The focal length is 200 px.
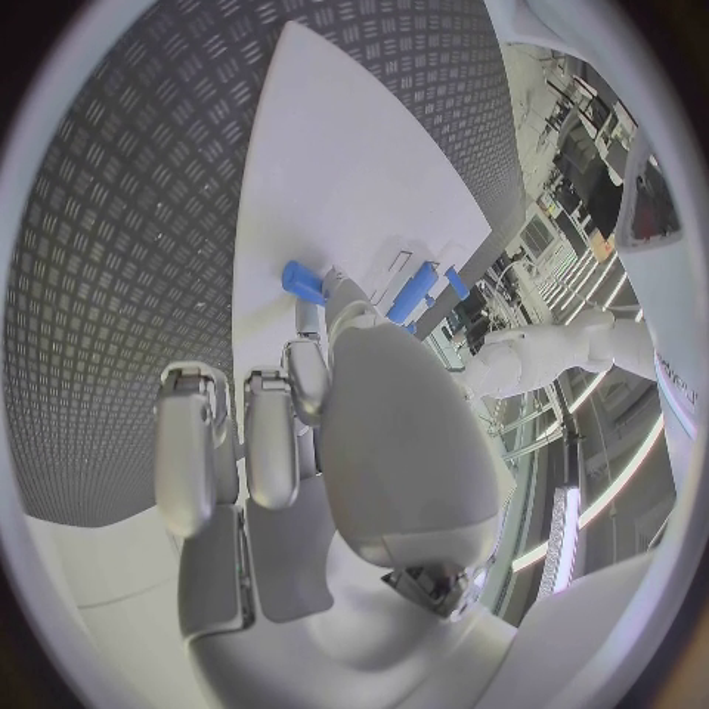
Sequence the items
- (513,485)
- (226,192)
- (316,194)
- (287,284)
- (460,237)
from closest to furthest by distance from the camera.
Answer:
(226,192) < (316,194) < (287,284) < (460,237) < (513,485)

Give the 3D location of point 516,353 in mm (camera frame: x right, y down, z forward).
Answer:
(342, 0, 317)

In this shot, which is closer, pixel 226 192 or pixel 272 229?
pixel 226 192

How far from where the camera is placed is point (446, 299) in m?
0.475

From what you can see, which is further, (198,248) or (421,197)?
(421,197)

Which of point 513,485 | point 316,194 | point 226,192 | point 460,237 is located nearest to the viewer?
point 226,192

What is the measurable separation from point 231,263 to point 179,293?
3.1cm

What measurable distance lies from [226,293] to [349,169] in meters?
0.086

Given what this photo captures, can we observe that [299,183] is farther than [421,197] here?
No

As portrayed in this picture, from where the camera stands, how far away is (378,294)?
18.6 cm

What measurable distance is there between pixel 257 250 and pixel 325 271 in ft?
0.172

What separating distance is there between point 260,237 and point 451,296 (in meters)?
0.515

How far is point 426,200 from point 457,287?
0.544 feet

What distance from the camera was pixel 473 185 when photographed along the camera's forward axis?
150 millimetres

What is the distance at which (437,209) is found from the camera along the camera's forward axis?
0.149m

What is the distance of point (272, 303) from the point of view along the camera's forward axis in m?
0.127

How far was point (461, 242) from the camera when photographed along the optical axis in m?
0.239

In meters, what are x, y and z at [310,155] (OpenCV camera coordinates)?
(-0.016, -0.069, 0.070)

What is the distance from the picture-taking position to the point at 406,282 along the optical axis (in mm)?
191

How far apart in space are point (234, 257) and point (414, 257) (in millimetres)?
145

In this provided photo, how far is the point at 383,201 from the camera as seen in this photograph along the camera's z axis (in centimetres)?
11.3

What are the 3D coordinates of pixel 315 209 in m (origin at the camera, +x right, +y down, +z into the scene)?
(-0.016, -0.060, 0.092)

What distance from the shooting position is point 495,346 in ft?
1.130
